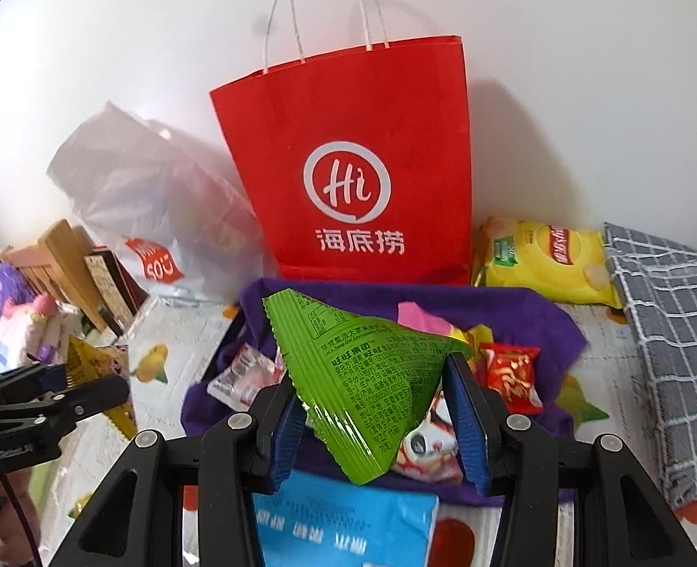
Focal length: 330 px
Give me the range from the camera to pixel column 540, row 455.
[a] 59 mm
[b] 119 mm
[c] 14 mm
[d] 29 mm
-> a
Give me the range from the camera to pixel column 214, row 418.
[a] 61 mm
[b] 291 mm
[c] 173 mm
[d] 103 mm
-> b
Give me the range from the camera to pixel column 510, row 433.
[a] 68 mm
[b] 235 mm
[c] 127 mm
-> a
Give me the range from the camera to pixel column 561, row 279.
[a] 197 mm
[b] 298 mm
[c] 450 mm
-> b
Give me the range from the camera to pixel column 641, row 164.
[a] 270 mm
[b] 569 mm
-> a
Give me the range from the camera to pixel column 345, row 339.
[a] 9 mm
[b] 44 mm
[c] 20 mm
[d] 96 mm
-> d
